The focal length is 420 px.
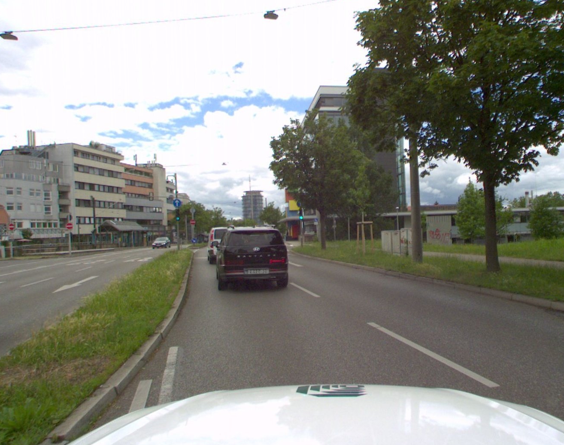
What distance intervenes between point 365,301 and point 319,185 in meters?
16.9

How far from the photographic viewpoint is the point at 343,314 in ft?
24.2

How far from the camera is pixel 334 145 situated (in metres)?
25.9

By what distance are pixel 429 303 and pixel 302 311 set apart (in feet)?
8.56

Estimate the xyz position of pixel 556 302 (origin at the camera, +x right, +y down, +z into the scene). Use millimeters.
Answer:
(5018, 1449, 7069)

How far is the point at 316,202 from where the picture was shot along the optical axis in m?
26.9

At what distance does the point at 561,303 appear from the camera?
6.97 metres

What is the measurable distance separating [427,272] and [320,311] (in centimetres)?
573

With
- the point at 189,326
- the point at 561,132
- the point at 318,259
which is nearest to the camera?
the point at 189,326

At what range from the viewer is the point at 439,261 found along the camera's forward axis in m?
14.5

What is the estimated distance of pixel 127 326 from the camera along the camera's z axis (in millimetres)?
6117

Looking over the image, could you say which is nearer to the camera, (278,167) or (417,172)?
(417,172)

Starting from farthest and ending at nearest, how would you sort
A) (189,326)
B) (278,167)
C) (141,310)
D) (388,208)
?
(388,208) > (278,167) > (141,310) > (189,326)

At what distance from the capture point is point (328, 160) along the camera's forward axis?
2526cm

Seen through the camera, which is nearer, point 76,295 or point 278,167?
point 76,295

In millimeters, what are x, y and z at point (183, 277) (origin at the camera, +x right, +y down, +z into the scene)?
(-2948, 1674, 13178)

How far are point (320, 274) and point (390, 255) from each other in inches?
172

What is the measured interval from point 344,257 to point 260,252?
949 centimetres

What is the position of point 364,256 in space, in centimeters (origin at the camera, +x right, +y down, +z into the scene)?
(380, 152, 1845)

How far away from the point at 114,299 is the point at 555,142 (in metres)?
13.0

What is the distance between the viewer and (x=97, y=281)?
48.5ft

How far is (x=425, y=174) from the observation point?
1408cm

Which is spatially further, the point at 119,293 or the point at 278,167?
the point at 278,167
